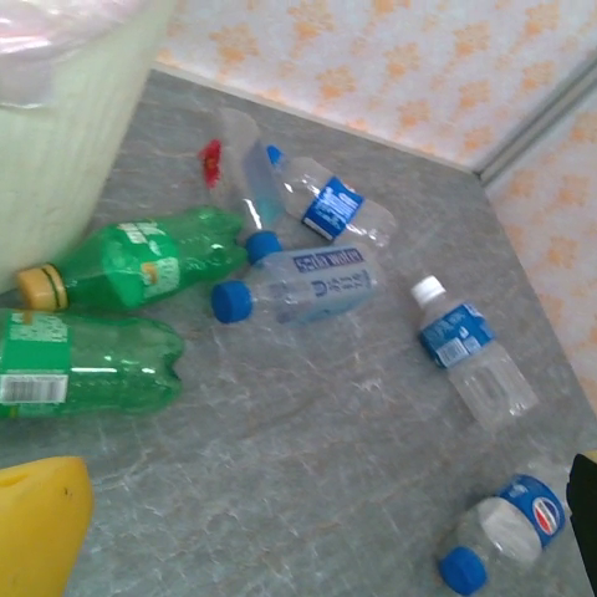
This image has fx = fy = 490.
TCP to the bin at (15,163) along tool axis: 159 millimeters.
L/R of the bin at (15,163) w.r.t. gripper: Left.
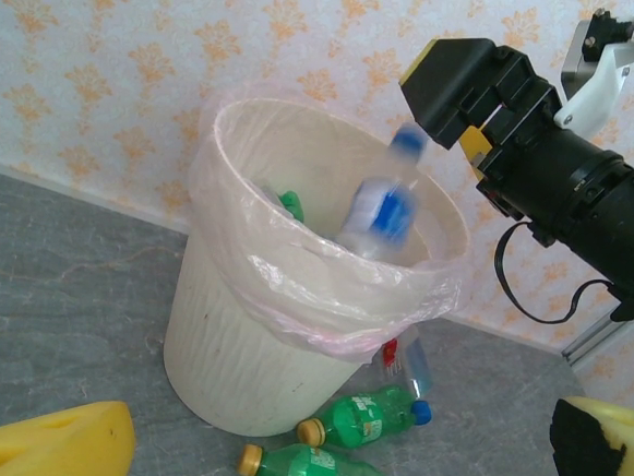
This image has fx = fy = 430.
TCP to the yellow-capped green bottle at (318,475) along tool axis: 223 millimeters.
L/R of the bin at (225,349) w.r.t. gripper: Left.
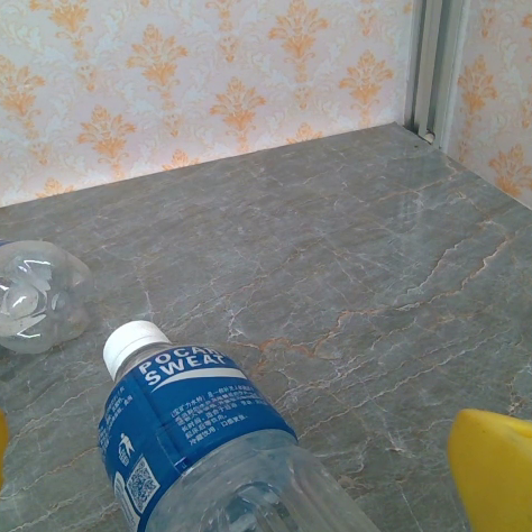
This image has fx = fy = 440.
TCP to the white-capped bottle at (185,432) along tool axis: 30 millimeters.
L/R of the white-capped bottle at (185,432) w.r.t. gripper: Left.
